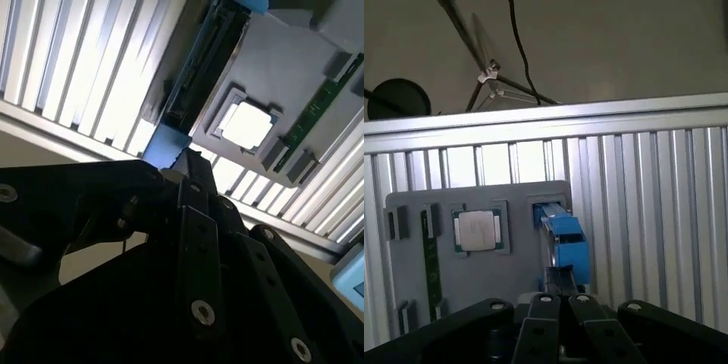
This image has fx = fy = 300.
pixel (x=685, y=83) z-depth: 117 cm
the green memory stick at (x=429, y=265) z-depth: 32 cm
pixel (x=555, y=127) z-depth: 34 cm
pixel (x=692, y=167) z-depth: 36 cm
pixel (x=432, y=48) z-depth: 113 cm
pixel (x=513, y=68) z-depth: 114 cm
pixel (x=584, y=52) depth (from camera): 115 cm
